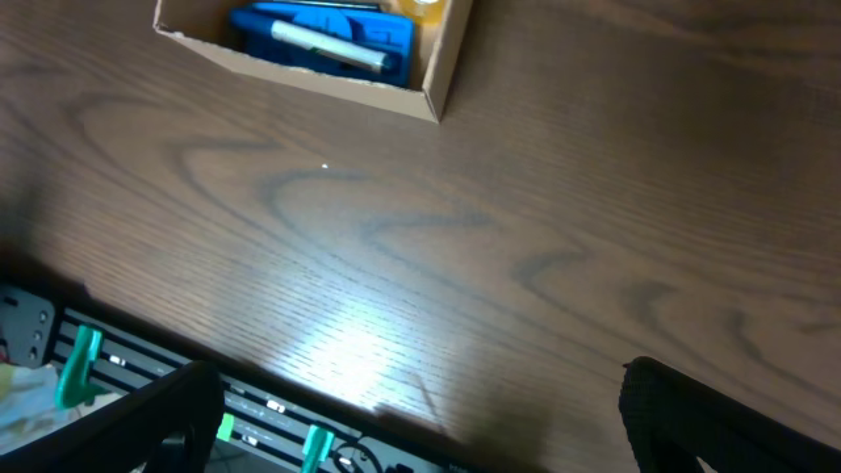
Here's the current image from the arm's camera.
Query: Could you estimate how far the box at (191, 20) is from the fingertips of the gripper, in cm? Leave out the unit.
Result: 32.6
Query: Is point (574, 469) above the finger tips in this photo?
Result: no
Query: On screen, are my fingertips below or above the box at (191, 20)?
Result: below
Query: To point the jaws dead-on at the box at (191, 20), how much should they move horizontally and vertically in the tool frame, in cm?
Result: 16.5 left; 8.5 up
